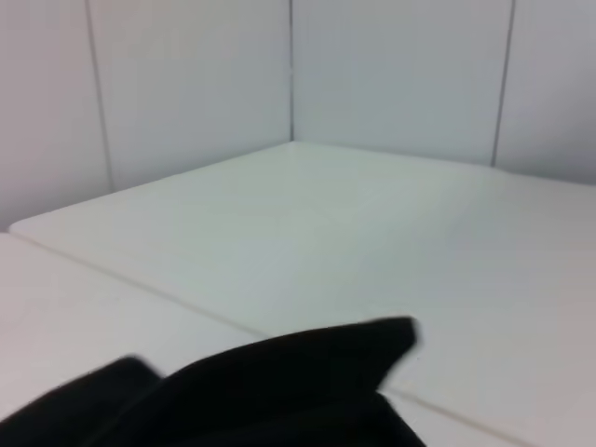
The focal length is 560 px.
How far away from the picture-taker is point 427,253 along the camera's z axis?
60.1 cm

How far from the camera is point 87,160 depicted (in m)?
0.81

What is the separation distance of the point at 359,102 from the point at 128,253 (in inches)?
21.95

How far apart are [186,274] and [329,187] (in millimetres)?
338

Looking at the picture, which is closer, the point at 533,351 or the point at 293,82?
the point at 533,351

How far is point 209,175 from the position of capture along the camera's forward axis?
3.039 ft

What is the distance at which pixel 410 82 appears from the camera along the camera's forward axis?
3.126 ft

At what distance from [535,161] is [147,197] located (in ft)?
1.94

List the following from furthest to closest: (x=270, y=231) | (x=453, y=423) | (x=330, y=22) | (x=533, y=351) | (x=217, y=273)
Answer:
(x=330, y=22), (x=270, y=231), (x=217, y=273), (x=533, y=351), (x=453, y=423)

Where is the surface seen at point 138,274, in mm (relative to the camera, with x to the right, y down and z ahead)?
(-166, 50, 567)

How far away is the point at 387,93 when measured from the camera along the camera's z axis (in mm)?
983

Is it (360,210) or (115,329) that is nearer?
(115,329)

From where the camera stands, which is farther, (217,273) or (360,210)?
(360,210)

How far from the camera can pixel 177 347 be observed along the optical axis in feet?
1.43

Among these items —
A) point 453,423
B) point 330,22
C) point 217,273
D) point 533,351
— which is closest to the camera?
point 453,423

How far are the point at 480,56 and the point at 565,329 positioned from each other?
1.794ft

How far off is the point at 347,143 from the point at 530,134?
0.33 m

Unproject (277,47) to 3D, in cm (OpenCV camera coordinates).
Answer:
(-4.8, -32.2, 102.6)

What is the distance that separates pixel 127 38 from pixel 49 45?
4.38 inches

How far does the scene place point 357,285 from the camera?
0.53m

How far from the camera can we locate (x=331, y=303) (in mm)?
498

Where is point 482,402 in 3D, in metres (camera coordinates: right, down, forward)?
(0.115, 0.114, 0.366)

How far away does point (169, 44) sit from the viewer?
2.815 ft
